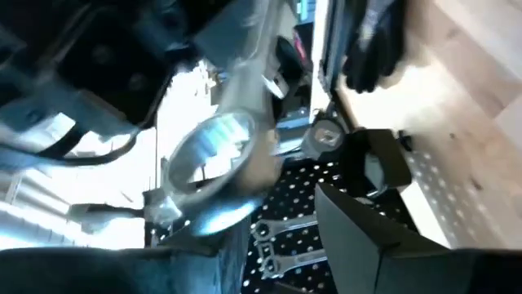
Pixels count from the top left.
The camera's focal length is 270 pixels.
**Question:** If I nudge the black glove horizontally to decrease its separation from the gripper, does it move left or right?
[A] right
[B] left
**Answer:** [B]

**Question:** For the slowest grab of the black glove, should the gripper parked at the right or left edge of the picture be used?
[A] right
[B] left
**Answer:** [B]

